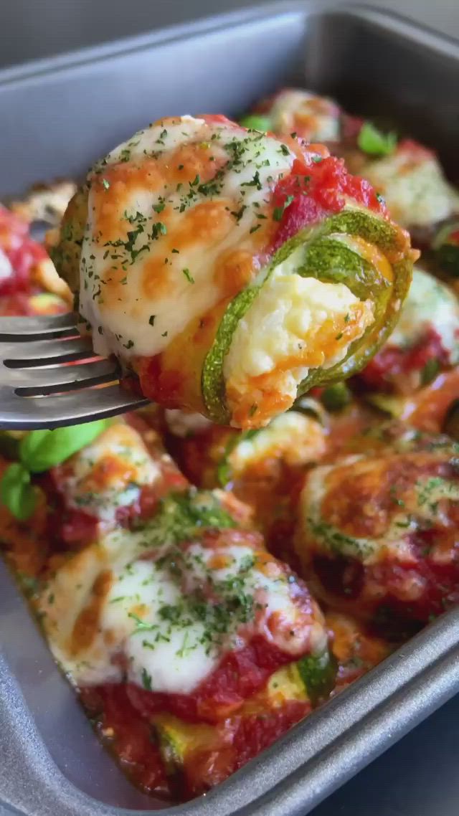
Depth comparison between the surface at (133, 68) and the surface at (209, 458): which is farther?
The surface at (133, 68)
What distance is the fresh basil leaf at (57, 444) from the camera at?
28.9 cm
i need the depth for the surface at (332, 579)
28.5 cm
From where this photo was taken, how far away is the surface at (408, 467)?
28.8 cm
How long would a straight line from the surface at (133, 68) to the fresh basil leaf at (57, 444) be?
14.9 cm
